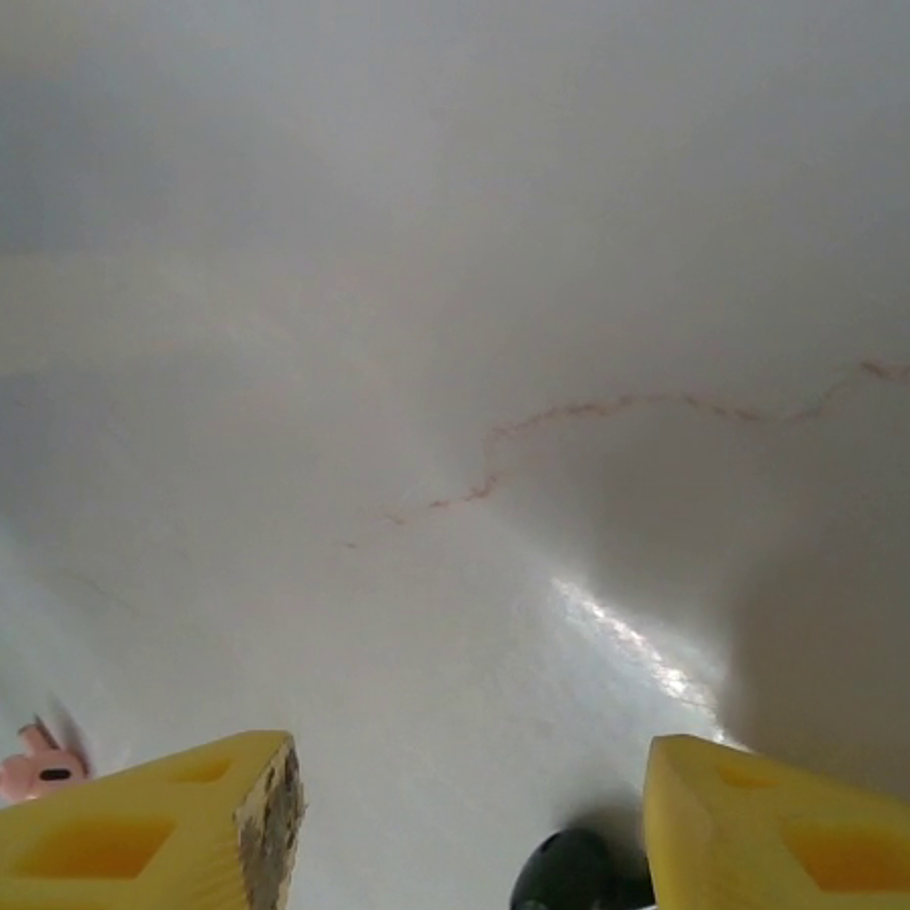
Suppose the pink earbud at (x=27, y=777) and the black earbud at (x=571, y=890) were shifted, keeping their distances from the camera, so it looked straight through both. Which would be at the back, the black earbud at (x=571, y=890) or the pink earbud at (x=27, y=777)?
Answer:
the pink earbud
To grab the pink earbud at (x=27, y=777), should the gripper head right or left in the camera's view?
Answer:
left
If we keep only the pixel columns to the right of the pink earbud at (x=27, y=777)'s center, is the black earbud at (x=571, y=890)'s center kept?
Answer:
yes
